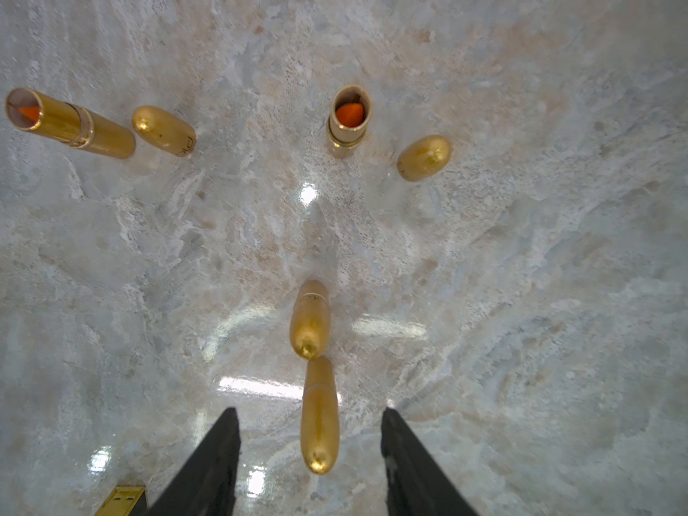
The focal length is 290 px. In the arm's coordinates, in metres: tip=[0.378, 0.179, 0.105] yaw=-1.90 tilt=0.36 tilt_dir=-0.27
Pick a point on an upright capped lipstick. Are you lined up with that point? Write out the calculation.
Upright capped lipstick: at (319, 416)
Where the gripper would land: (319, 324)
Offset right in the image: about 0.000 m
Offset up in the image: about -0.022 m
Image right, in the arm's axes = (cos(yaw), sin(yaw)) = (cos(-1.90), sin(-1.90)) = (-0.323, -0.946)
Image up, in the arm's axes = (-sin(yaw), cos(yaw)) = (0.946, -0.323)
Move = offset right * image right + offset up * image up = 0.000 * (-0.323, -0.946) + (-0.022) * (0.946, -0.323) = (-0.021, 0.007) m
Goal = tip + move = (0.378, 0.179) + (-0.021, 0.007) = (0.357, 0.186) m
Distance to move = sqrt((-0.021)^2 + 0.007^2) = 0.022 m
Lined up (within 0.02 m)? 0.022 >= 0.02, so no
